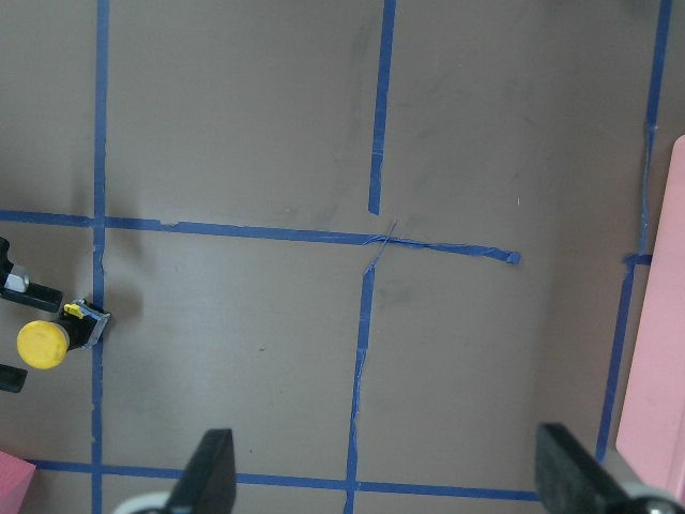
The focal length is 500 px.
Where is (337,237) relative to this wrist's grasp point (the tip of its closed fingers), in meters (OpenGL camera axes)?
(-0.018, 0.077, -0.283)

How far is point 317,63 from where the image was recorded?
424 mm

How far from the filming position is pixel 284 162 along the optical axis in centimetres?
43.5

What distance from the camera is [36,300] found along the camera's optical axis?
1.173 feet

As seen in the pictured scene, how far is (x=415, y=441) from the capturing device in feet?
1.54

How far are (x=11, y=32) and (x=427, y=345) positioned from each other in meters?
0.45

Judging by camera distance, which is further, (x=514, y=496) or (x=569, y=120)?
(x=514, y=496)

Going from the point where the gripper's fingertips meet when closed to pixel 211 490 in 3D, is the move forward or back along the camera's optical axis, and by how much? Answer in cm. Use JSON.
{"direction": "back", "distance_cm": 3.8}

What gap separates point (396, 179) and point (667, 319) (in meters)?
0.26

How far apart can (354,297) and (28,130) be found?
32.0 centimetres

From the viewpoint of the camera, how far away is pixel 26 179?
0.43m

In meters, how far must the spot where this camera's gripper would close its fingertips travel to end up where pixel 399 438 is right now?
0.33

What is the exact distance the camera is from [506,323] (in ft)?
1.49

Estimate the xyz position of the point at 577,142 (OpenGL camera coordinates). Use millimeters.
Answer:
(204, 101, -434)

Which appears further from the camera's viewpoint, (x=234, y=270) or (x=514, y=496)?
(x=514, y=496)

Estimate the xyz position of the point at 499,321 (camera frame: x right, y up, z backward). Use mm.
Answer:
(142, -58, -455)

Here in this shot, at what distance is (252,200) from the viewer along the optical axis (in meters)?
0.44

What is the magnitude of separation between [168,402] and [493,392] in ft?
1.00

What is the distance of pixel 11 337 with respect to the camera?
0.45 meters

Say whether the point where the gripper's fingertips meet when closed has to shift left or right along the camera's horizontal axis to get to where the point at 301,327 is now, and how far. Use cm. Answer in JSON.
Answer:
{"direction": "left", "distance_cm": 5.1}

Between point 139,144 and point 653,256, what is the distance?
46.7 centimetres

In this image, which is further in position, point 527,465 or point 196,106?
point 527,465

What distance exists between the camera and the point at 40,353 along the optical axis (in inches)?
14.90

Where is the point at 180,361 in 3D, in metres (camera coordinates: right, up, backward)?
(-0.151, -0.095, -0.458)

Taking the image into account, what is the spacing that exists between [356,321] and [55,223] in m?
0.28
